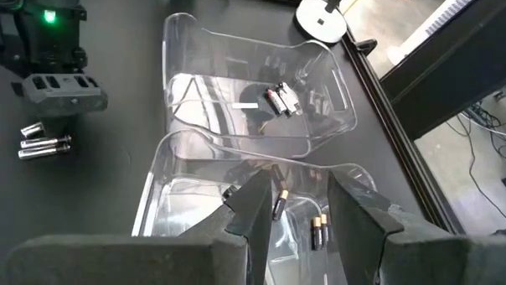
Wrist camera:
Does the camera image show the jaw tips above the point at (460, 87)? no
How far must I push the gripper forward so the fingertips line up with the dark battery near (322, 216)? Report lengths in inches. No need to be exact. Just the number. 9
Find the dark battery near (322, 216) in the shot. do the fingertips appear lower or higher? higher
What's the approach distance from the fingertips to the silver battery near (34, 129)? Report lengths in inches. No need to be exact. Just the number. 8
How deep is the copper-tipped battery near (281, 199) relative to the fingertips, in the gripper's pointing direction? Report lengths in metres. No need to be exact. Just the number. 0.22
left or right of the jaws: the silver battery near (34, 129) left
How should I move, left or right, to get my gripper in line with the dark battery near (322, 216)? right
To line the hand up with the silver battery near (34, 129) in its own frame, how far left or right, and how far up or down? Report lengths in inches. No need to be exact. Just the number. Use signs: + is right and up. (-12, -2)
